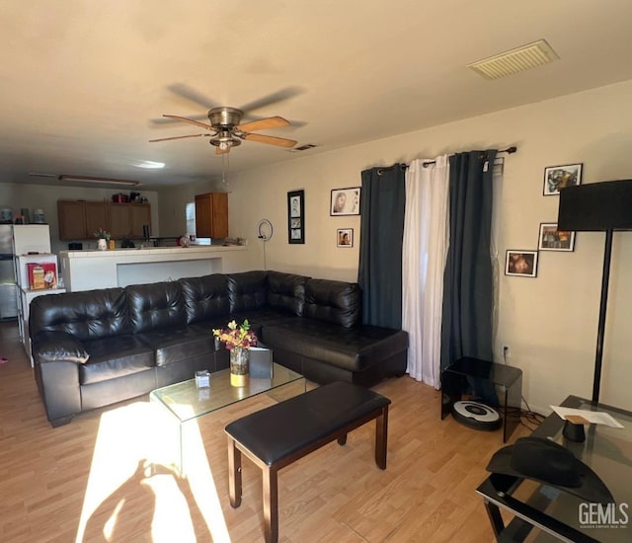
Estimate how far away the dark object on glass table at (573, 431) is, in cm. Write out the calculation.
Edges: (562, 431), (585, 431)
Actual size ≈ 12.1 cm
Size in the image = 585 - 562 = 23 px
Focal length ≈ 350 px
Distance = focal length · actual size / size in the image = 350 · 12.1 / 23 = 184.1 cm
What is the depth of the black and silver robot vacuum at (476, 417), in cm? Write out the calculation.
Edges: (452, 406), (501, 425)
Actual size ≈ 40.4 cm
Size in the image = √((501 - 452)² + (425 - 406)²) = 53 px
Distance = focal length · actual size / size in the image = 350 · 40.4 / 53 = 266.8 cm
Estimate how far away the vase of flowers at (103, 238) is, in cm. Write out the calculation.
Edges: (100, 226), (105, 250)
Actual size ≈ 30.8 cm
Size in the image = √((105 - 100)² + (250 - 226)²) = 25 px
Distance = focal length · actual size / size in the image = 350 · 30.8 / 25 = 431.2 cm
